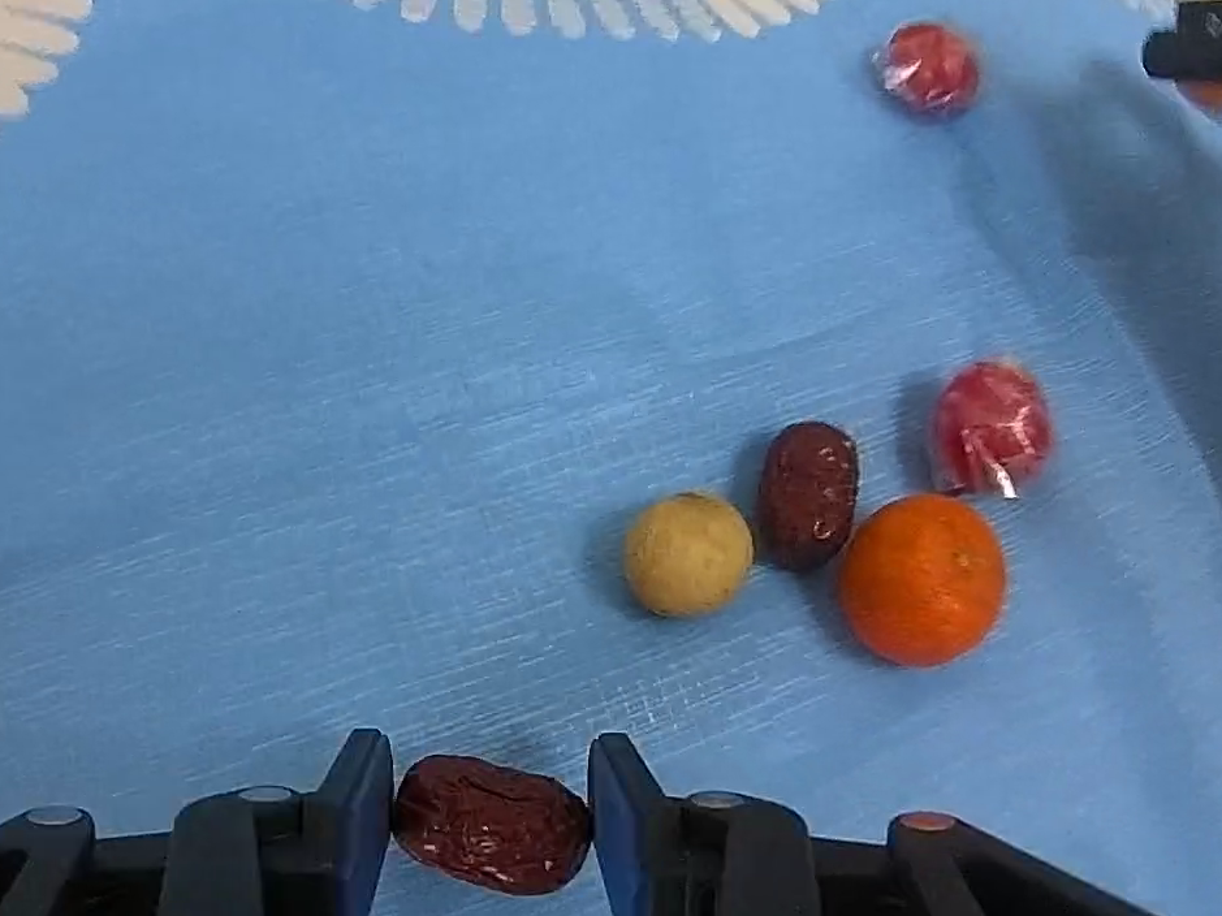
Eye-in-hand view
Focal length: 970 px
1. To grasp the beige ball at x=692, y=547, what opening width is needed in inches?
1.0 inches.
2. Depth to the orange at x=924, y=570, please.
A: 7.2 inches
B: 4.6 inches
A
